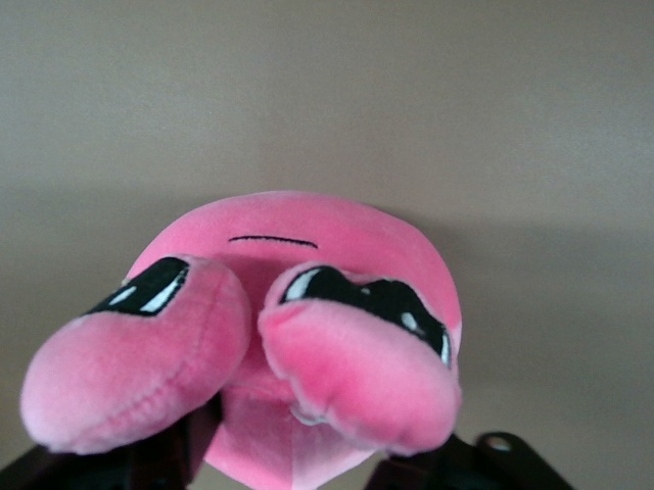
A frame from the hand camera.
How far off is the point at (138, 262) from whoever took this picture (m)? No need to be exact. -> About 0.21 m
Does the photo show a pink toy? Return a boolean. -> True
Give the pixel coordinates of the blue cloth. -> I'd need a view that shows the blue cloth, and this one doesn't.
